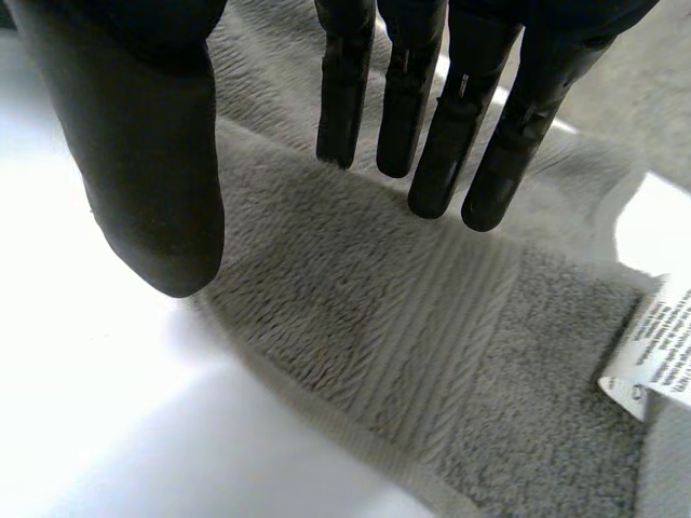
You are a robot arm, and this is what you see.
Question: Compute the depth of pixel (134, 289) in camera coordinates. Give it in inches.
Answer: 5.2

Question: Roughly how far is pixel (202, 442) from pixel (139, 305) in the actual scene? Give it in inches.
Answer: 1.8

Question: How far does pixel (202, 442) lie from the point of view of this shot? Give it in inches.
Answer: 4.4

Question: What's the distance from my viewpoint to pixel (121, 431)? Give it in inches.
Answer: 4.3

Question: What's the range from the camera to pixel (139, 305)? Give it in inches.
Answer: 5.1

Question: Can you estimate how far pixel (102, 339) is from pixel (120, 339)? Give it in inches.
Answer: 0.2

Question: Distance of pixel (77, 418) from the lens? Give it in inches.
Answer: 4.2

